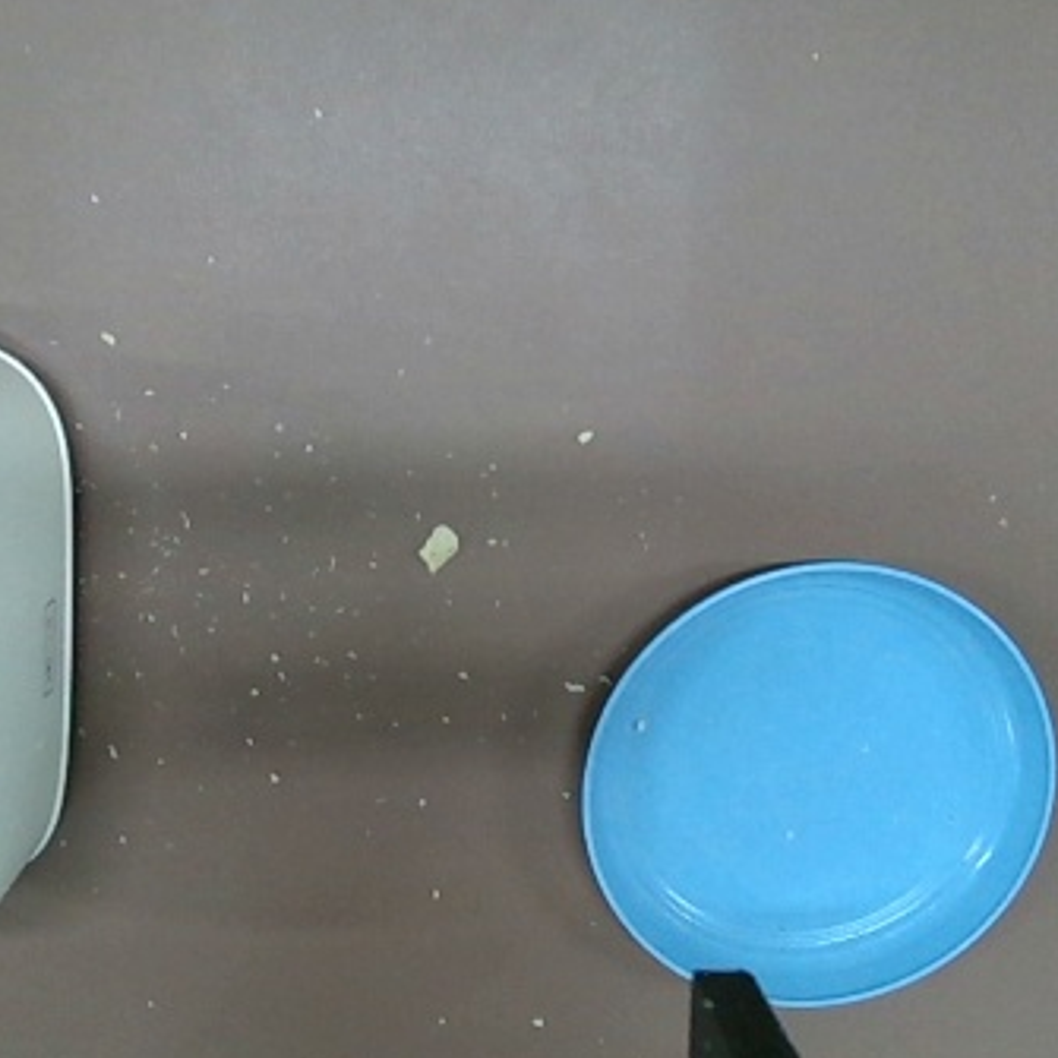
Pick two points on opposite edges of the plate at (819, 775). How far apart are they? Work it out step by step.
True size: about 19.4 cm
Edges: (603, 713), (1038, 848)
Size in pixels = sqrt((1038 - 603)^2 + (848 - 713)^2) = 455 px
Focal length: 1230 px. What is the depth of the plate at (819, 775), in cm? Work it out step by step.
Distance from the camera = focal length * true size / size in pixels = 1230 * 19.4 / 455 = 52.4 cm
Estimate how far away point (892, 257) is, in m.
0.485
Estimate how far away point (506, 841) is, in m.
0.534
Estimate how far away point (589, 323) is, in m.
0.489
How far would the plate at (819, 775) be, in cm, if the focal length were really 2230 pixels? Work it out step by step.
Distance from the camera = focal length * true size / size in pixels = 2230 * 19.4 / 455 = 95.1 cm
